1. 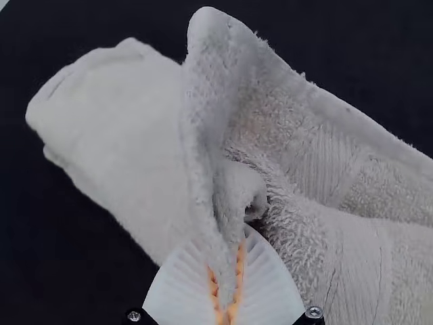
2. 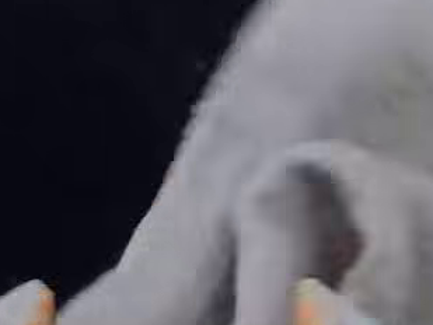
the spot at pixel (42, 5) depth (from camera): 0.248 meters
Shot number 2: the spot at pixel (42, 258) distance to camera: 0.212 meters
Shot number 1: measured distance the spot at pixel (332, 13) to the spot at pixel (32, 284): 0.291 meters
